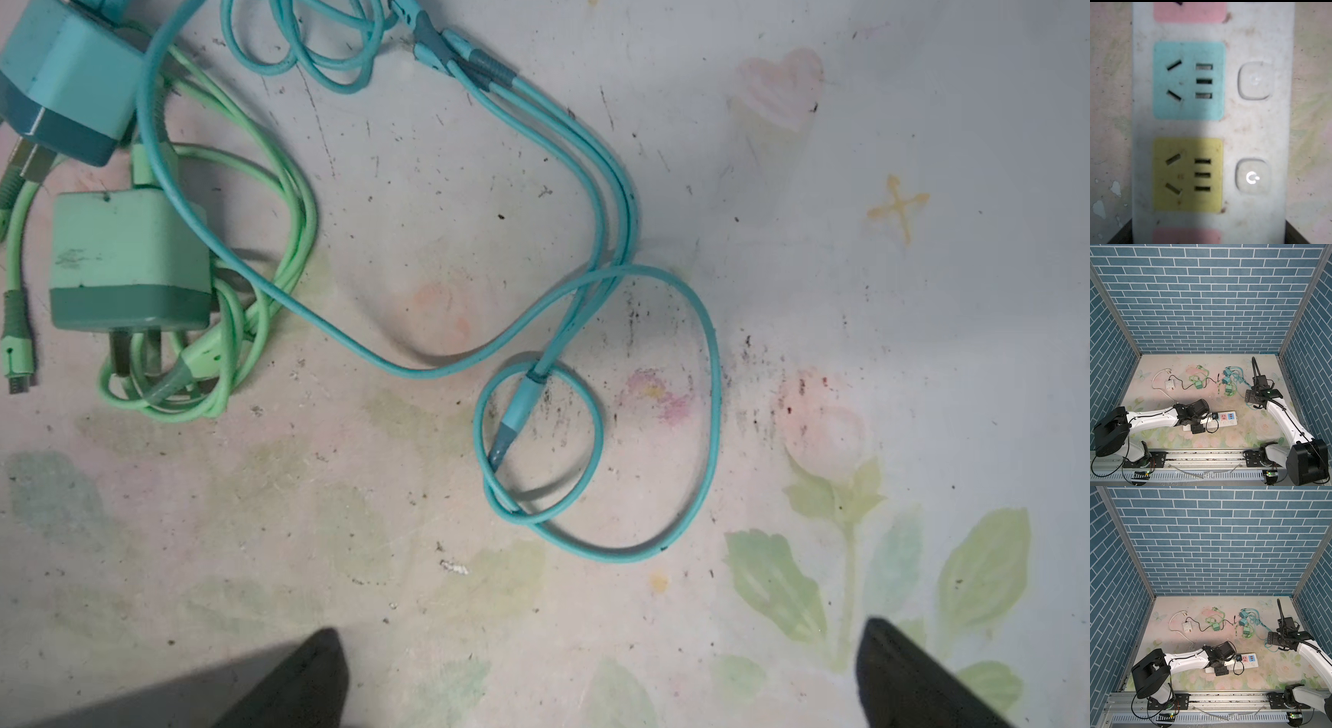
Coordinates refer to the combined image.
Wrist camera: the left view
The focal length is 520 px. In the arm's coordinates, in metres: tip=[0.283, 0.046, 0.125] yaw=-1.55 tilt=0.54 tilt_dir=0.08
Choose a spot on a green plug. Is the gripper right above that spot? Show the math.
Green plug: pixel (126, 263)
Going straight down, the gripper lands at: (599, 511)
Gap right in the picture ~ -0.162 m
Gap up in the picture ~ 0.086 m
Picture right, in the arm's axes = (cos(yaw), sin(yaw)) = (cos(-1.55), sin(-1.55)) = (0.021, -1.000)
Picture up, in the arm's axes = (-sin(yaw), cos(yaw)) = (1.000, 0.021)
Move = gap right * picture right + gap up * picture up = -0.162 * (0.021, -1.000) + 0.086 * (1.000, 0.021) = (0.083, 0.164) m
New position = tip + move = (0.283, 0.046) + (0.083, 0.164) = (0.366, 0.210) m
Distance to move = sqrt(0.083**2 + 0.164**2) = 0.184 m
Lined up (within 0.02 m)? 0.184 >= 0.02, so no
